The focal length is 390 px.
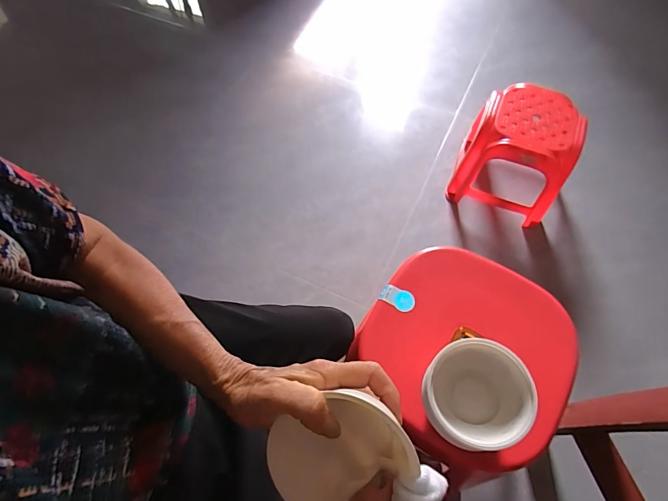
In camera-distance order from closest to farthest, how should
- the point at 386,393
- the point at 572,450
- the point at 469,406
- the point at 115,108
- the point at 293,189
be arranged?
the point at 386,393, the point at 469,406, the point at 572,450, the point at 293,189, the point at 115,108

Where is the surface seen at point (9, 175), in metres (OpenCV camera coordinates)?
(-0.210, -0.048, 0.251)

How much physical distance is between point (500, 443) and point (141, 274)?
388mm

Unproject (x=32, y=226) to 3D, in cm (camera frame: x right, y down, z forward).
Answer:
(-20.8, -1.6, 26.6)

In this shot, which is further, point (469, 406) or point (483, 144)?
point (483, 144)

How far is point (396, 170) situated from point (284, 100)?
1.668 feet

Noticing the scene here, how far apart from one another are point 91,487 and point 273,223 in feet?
3.021

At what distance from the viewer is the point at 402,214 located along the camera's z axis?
1.177 metres

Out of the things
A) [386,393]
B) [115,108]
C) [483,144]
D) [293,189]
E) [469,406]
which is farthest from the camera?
[115,108]

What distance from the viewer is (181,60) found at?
1.592 metres

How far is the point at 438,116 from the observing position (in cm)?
138.8

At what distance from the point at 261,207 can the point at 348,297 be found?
395mm

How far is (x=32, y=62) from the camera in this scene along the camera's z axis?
141.3cm

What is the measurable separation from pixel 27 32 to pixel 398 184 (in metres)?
1.540

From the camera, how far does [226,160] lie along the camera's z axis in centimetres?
129.0

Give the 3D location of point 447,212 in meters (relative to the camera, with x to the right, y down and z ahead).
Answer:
(0.347, -0.117, 1.176)

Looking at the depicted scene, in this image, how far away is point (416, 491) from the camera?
0.806 ft

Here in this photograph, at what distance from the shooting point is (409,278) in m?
0.598

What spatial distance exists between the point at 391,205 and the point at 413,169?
0.154 meters

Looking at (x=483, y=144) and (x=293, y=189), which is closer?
(x=483, y=144)

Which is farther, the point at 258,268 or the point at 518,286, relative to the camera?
the point at 258,268

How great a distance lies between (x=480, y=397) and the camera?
46.2 centimetres

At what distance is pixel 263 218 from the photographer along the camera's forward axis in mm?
1162
